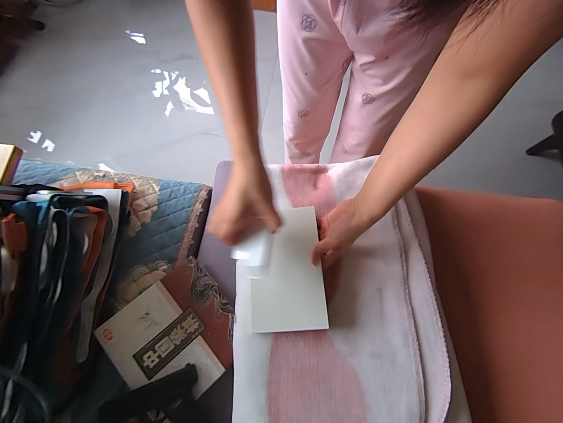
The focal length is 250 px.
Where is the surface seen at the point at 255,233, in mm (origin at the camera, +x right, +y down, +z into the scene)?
(-37, 30, 350)

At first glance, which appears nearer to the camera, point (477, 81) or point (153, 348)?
point (477, 81)

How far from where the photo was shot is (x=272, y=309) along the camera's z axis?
394 millimetres

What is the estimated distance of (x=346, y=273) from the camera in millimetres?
445

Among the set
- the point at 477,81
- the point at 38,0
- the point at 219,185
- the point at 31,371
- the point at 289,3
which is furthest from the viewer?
the point at 38,0

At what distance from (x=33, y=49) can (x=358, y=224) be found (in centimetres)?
195.0

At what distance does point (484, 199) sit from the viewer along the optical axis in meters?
0.765

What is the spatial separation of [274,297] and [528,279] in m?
0.644

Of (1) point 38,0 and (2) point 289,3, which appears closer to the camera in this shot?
(2) point 289,3

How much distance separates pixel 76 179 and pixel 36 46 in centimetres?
141.6

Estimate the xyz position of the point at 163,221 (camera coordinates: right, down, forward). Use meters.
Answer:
(-0.257, 0.022, 0.550)

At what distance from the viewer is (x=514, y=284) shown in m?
0.631

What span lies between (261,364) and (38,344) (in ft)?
1.053

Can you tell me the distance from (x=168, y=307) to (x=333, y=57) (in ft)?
1.858

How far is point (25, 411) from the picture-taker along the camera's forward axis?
36.7 cm

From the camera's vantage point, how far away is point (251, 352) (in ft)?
1.311

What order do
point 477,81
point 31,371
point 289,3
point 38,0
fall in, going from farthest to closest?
point 38,0
point 289,3
point 31,371
point 477,81

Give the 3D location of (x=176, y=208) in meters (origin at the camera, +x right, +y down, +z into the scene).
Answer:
(-0.238, -0.007, 0.569)

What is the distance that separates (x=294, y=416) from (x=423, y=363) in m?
0.214

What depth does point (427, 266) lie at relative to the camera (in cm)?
44.5

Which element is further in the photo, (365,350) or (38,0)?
(38,0)

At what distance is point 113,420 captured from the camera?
1.217ft

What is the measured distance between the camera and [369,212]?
0.373m
